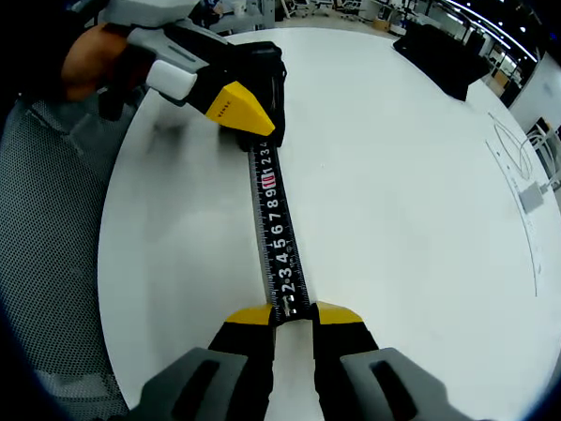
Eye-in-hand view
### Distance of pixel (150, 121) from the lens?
About 21.3 cm.

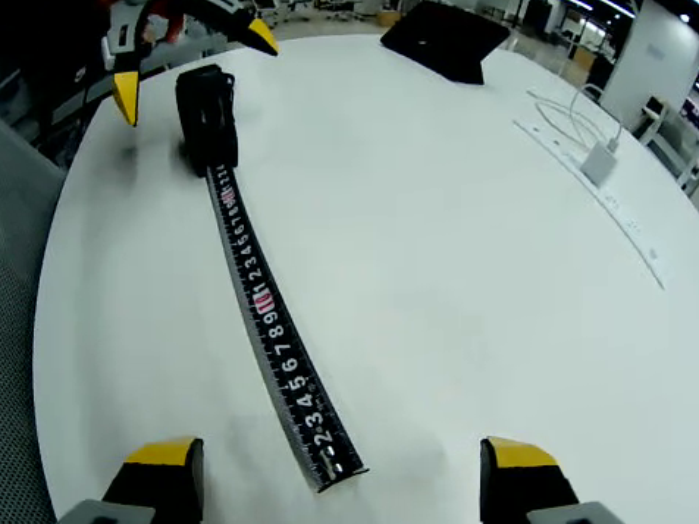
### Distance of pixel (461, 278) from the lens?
About 20.1 cm.

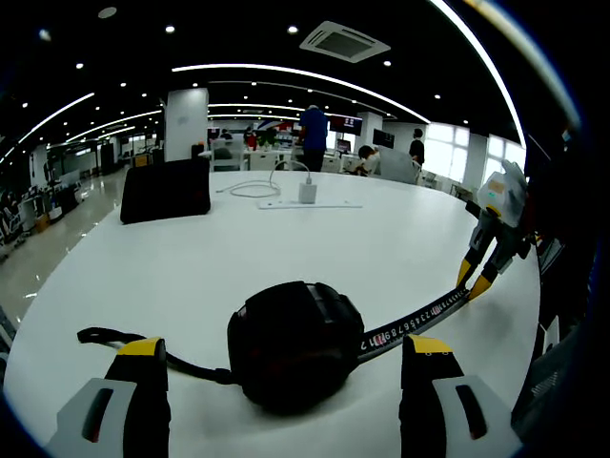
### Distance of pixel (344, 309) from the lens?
About 10.4 cm.

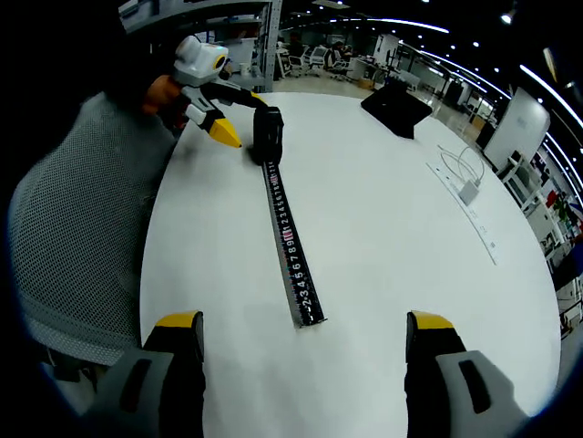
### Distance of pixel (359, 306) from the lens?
About 18.9 cm.

